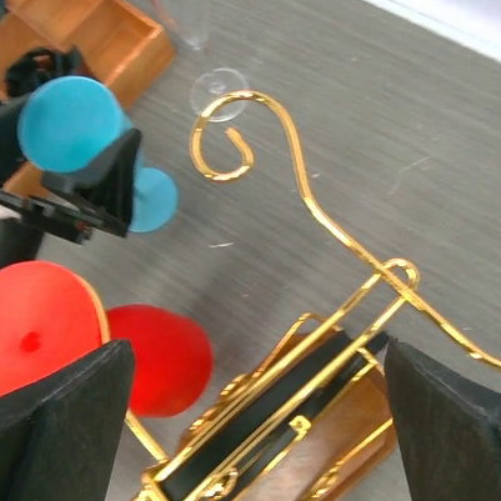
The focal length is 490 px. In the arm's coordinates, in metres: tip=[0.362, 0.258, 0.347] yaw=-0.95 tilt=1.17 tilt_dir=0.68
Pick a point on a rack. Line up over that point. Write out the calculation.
Rack: pixel (284, 412)
Spot straight below the gripper: (278, 374)
Offset right in the picture ≈ 0.002 m
Offset up in the picture ≈ -0.015 m
Picture right, in the arm's axes = (cos(yaw), sin(yaw)) = (cos(-0.95), sin(-0.95)) = (0.582, -0.813)
Picture up, in the arm's axes = (-sin(yaw), cos(yaw)) = (0.813, 0.582)
Move = offset right · picture right + offset up · picture up = 0.002 · (0.582, -0.813) + (-0.015) · (0.813, 0.582) = (-0.011, -0.010) m
Target = tip + move = (0.362, 0.258) + (-0.011, -0.010) = (0.351, 0.248) m
Length of the move = √((-0.011)² + (-0.010)²) = 0.015 m
Lined up before moving (within 0.02 m)? 0.015 < 0.02, so yes
